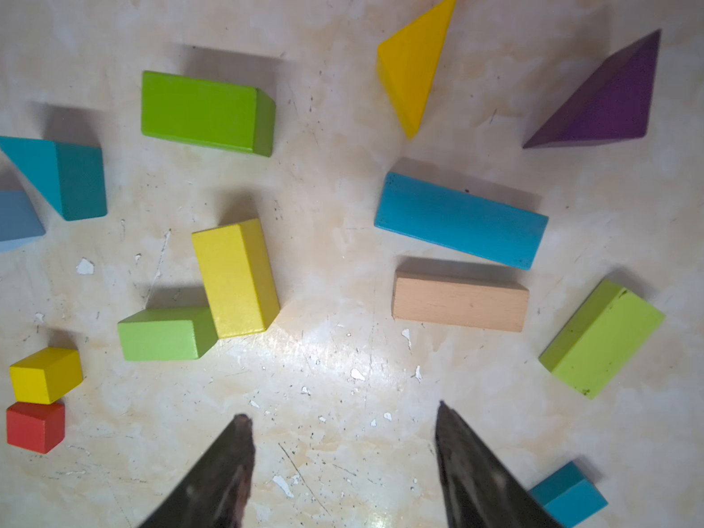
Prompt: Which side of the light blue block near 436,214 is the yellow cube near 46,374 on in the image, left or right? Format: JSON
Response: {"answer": "left"}

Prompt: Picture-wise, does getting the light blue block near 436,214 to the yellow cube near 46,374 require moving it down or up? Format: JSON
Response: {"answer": "down"}

